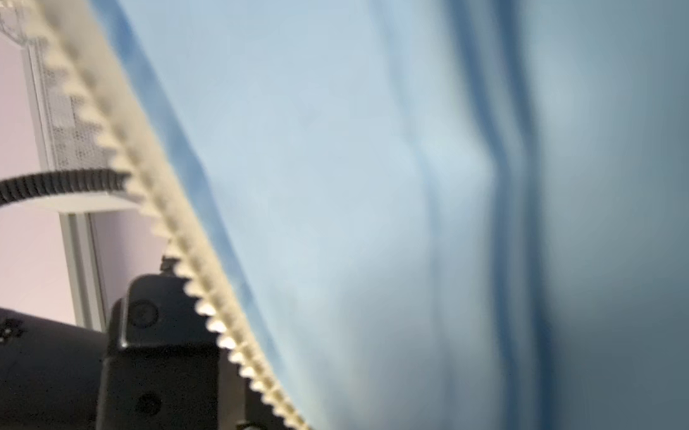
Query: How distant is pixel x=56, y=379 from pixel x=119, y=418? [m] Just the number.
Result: 0.080
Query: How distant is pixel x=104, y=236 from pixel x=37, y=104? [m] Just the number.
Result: 0.171
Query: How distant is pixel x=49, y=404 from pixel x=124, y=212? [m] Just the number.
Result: 0.558
